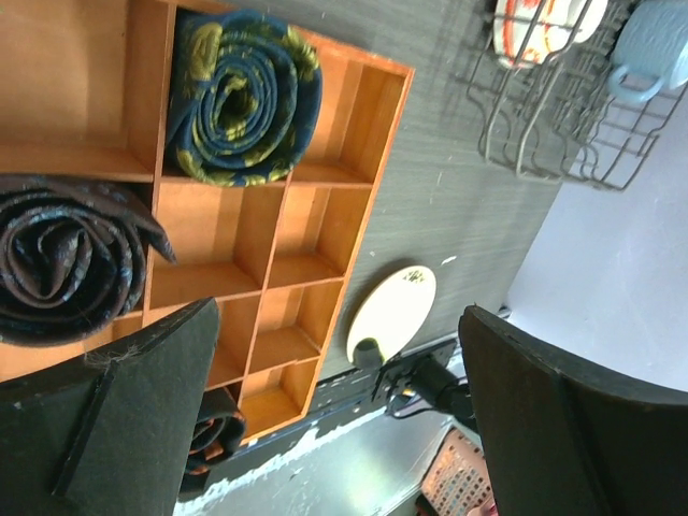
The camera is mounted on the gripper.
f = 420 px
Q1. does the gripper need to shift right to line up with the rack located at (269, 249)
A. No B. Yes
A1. A.

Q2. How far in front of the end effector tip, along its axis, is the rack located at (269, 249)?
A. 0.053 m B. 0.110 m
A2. B.

